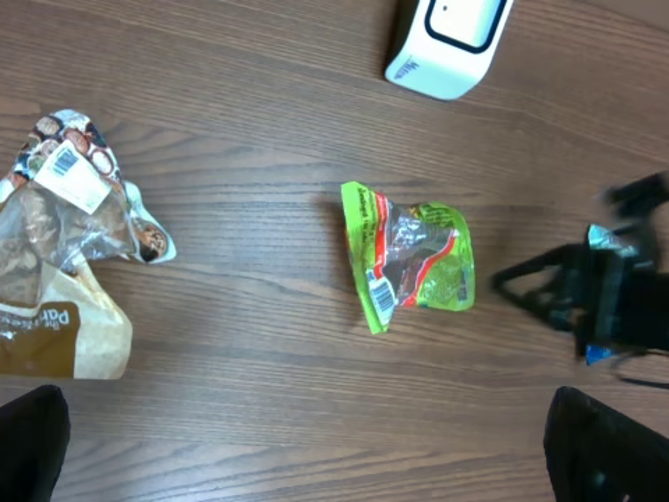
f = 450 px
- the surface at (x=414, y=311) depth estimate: 48.3 centimetres
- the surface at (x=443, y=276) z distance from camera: 44.2 centimetres
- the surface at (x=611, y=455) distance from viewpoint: 7.2 centimetres
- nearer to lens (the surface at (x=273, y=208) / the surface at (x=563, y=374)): the surface at (x=273, y=208)
